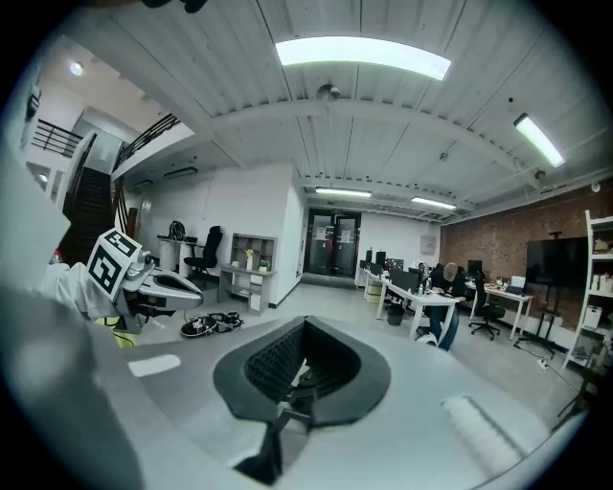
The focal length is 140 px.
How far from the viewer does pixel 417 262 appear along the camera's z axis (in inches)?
101.01

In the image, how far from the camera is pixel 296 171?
2.755 m

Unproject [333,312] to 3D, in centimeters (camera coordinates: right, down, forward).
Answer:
(50.2, 125.2, 254.7)

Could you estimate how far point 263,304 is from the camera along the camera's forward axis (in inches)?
86.69

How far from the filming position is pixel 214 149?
6.818 ft

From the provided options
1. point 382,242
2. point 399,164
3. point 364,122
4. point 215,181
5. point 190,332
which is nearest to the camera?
point 190,332

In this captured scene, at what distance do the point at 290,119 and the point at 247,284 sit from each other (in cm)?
268.7

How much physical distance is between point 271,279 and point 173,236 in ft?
7.158

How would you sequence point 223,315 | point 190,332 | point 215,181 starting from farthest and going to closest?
point 215,181
point 223,315
point 190,332

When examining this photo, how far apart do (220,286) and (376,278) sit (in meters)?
2.863

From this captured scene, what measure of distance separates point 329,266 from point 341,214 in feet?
5.714

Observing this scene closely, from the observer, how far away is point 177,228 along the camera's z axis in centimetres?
232.4

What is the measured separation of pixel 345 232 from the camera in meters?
4.584

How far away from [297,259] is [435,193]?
12.595 feet

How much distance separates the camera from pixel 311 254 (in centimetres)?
472.3

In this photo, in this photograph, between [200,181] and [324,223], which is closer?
[200,181]

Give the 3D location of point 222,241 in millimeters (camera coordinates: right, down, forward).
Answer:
(-1651, -85, 2587)

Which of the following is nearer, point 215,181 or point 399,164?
point 399,164

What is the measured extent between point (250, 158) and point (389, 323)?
398.2 centimetres

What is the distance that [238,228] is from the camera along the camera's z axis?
254.8 centimetres

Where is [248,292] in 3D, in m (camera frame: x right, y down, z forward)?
(-0.921, 0.731, 2.120)

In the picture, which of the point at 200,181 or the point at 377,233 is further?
the point at 377,233

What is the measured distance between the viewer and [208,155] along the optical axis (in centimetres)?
224.0
